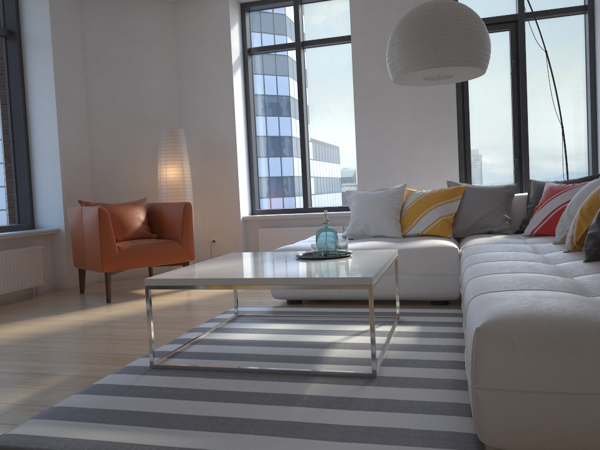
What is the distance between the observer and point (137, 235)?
16.1ft

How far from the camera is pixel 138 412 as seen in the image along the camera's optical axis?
2097 mm

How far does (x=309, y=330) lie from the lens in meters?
3.22

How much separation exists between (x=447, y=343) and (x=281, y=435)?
4.20 ft

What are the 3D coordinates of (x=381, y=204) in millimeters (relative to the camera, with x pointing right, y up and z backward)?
(655, 163, -4433)

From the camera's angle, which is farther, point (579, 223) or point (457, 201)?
point (457, 201)

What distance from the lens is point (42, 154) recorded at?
5286 mm

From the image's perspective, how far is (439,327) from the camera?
314 cm

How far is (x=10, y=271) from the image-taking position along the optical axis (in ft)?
15.3

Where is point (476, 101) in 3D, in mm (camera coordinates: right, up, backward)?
(1835, 1283, -5726)

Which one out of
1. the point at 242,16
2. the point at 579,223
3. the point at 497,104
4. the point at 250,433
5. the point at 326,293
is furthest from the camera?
the point at 242,16

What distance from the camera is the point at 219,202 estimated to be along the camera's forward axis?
6071mm

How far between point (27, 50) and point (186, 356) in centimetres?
394

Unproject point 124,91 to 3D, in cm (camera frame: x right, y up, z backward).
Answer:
(-186, 142, -582)

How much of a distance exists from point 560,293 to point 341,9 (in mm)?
4933

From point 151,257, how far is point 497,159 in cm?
359

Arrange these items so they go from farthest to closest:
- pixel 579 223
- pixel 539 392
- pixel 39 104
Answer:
pixel 39 104 > pixel 579 223 > pixel 539 392

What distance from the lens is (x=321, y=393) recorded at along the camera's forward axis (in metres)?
2.20

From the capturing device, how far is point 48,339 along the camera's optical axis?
3372 mm

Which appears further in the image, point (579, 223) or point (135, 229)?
point (135, 229)

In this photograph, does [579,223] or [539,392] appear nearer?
[539,392]

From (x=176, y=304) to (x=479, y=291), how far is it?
277cm

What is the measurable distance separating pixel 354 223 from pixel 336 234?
1.28 metres
